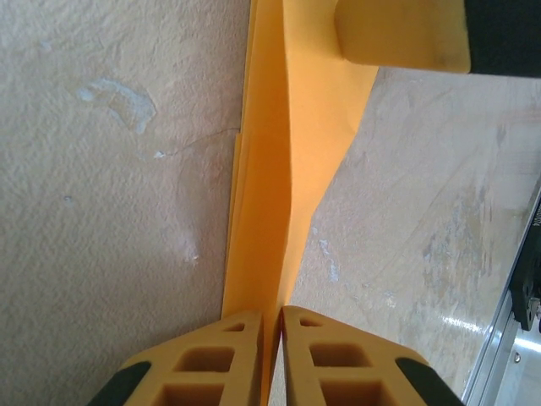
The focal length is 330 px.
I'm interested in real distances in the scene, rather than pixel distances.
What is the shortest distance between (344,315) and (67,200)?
0.340 ft

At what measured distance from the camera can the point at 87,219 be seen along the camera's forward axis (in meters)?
0.066

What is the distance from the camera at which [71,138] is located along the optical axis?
6.3 cm

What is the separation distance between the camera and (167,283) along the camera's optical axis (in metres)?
0.078

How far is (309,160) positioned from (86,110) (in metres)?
0.063

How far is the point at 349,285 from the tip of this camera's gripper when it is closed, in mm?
47

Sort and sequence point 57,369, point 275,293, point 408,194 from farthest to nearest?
point 408,194 > point 275,293 > point 57,369

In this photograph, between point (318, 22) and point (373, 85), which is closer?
point (318, 22)

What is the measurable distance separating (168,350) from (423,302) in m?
0.150

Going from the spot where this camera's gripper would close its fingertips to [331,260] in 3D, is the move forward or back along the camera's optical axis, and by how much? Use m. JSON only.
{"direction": "forward", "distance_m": 0.026}

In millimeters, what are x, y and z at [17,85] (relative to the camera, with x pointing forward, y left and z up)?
(57, 44, 20)

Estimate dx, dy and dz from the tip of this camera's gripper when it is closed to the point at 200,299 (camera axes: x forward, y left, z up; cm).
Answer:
(-0.9, 1.8, 0.9)

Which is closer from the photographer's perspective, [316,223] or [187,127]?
[187,127]

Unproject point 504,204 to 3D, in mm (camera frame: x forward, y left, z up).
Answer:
(266, -193, -3)

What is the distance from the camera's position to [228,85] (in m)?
0.086

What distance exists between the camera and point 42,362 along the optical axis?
0.063 meters

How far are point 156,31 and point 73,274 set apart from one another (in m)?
0.055

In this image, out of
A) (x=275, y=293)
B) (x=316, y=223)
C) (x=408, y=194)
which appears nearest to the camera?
(x=275, y=293)

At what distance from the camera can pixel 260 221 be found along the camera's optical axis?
90mm

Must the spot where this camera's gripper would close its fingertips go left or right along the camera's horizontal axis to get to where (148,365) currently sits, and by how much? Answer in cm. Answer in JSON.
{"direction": "left", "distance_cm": 2.4}

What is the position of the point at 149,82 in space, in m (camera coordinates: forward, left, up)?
(0.073, 0.026, 0.026)

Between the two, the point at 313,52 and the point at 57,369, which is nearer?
the point at 57,369

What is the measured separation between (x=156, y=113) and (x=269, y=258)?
0.047 metres

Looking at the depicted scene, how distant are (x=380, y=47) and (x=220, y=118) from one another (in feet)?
0.139

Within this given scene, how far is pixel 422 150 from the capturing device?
0.531 ft

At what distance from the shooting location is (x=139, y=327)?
74 mm

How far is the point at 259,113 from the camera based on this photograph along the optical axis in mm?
89
